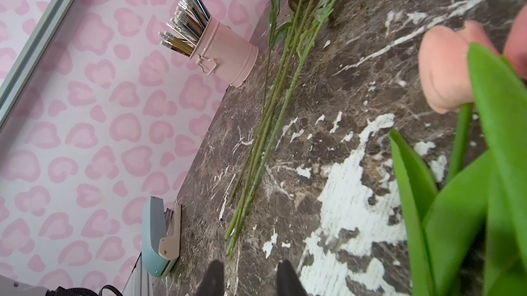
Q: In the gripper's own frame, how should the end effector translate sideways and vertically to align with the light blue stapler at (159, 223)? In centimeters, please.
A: To center the light blue stapler at (159, 223) on the tool axis, the gripper moves 15.7 cm to the left and 27.6 cm down.
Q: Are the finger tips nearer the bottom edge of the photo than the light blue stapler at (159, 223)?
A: Yes.
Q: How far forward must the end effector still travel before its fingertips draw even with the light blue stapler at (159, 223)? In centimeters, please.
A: 28.8 cm more.
